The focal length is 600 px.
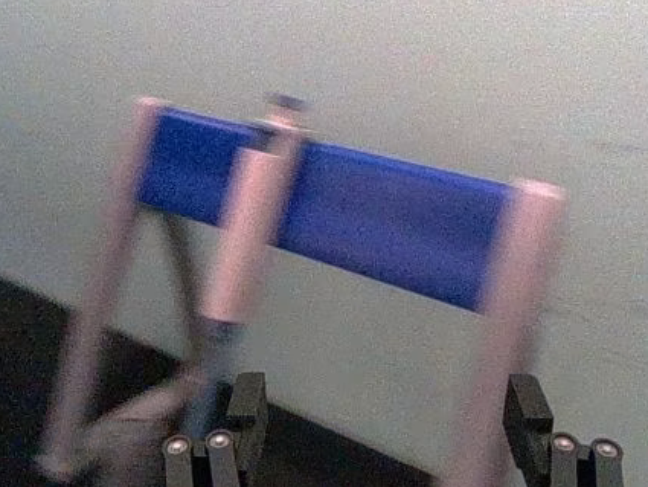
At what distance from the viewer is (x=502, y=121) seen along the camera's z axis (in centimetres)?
40.4

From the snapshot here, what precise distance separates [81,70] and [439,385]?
0.456 metres

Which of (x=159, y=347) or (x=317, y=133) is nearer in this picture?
(x=317, y=133)

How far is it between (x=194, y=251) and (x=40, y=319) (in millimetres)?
262

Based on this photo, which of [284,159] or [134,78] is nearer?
[284,159]

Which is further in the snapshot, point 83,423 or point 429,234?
point 83,423

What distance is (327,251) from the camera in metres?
0.352

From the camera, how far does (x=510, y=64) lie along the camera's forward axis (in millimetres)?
391

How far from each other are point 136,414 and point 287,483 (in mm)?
137

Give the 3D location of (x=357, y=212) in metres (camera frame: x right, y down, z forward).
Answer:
(0.019, -0.018, 0.344)

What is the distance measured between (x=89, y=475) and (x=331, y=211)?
28.0cm

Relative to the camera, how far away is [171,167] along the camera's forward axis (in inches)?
16.13

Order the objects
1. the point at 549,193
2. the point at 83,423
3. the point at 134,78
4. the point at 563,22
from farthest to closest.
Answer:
the point at 134,78 → the point at 83,423 → the point at 563,22 → the point at 549,193

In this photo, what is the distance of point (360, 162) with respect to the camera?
0.344 meters

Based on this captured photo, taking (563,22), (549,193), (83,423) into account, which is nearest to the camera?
(549,193)

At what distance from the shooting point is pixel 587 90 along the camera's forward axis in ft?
1.216

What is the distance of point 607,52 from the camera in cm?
35.9

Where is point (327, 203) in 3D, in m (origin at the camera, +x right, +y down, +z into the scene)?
(0.002, -0.024, 0.353)

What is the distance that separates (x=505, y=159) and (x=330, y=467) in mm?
277

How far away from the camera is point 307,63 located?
1.543ft

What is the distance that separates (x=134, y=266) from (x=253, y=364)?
0.543 feet

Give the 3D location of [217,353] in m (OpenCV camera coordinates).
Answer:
(-0.063, 0.065, 0.367)

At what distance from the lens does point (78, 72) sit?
1.986 ft
